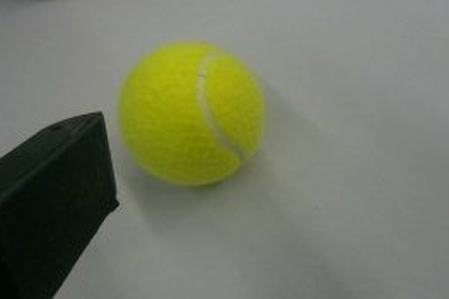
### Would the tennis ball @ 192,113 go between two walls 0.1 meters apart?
Yes

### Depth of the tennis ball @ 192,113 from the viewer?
0.146 meters

